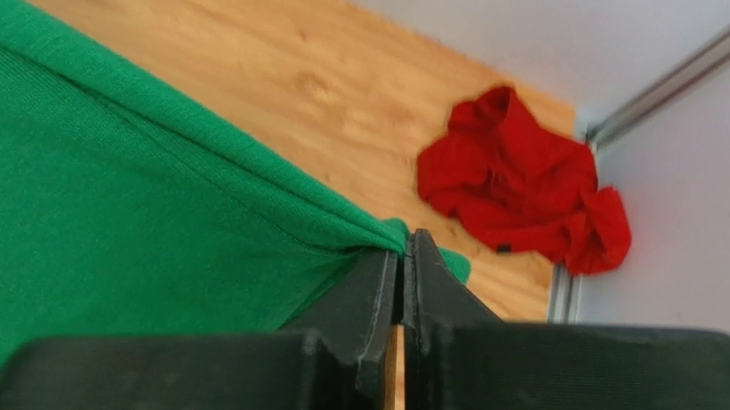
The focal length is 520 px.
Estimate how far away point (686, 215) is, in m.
0.565
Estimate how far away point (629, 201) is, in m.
0.671
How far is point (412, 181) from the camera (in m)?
0.631
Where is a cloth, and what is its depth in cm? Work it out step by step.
Location: (508, 179)
Edge pixels: (448, 129), (622, 259)
Apparent size = sqrt((622 - 448)^2 + (259 - 129)^2) = 217 px
Actual size: about 26.2 cm
Depth = focal length * actual size / apparent size = 520 * 26.2 / 217 = 62.8 cm
